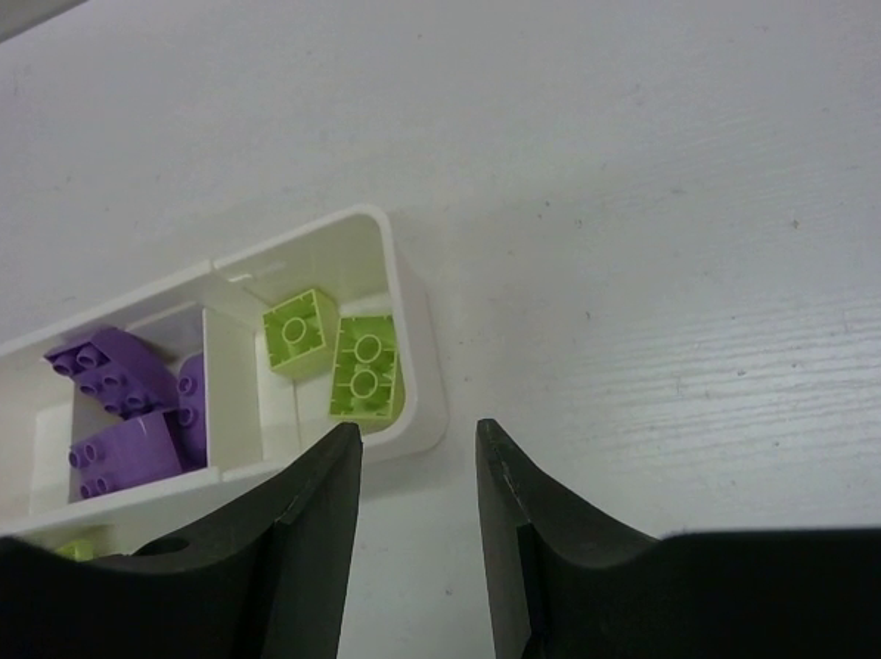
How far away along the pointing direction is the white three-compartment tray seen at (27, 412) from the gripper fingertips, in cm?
12.0 cm
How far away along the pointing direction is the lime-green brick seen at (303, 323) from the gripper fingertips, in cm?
10.6 cm
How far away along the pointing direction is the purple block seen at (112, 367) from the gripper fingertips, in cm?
9.6 cm
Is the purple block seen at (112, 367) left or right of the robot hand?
left
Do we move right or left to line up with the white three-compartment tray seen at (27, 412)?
left
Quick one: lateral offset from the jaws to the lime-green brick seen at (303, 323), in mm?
57 mm left
